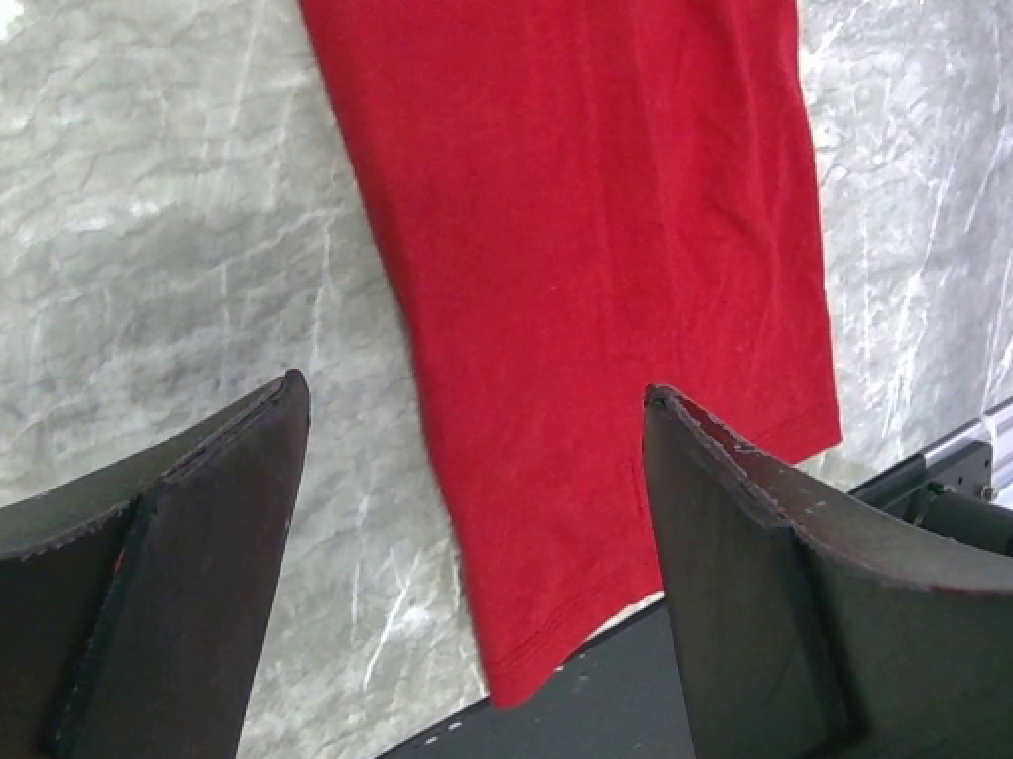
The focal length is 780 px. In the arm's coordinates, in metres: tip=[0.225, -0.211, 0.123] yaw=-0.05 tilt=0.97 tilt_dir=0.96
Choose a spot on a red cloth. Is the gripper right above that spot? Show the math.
Red cloth: pixel (554, 22)
Going straight down, the gripper lands at: (263, 330)
Error right in the image ≈ 0.103 m
Error up in the image ≈ 0.105 m
Image right, in the arm's axes = (cos(yaw), sin(yaw)) = (cos(-0.05), sin(-0.05)) = (0.999, -0.050)
Image up, in the arm's axes = (-sin(yaw), cos(yaw)) = (0.050, 0.999)
Move = error right × image right + error up × image up = 0.103 × (0.999, -0.050) + 0.105 × (0.050, 0.999) = (0.108, 0.100) m
New position = tip + move = (0.225, -0.211) + (0.108, 0.100) = (0.333, -0.111) m
Length of the move = √(0.108² + 0.100²) = 0.147 m
Lined up (within 0.02 m)? 0.147 ≥ 0.02, so no
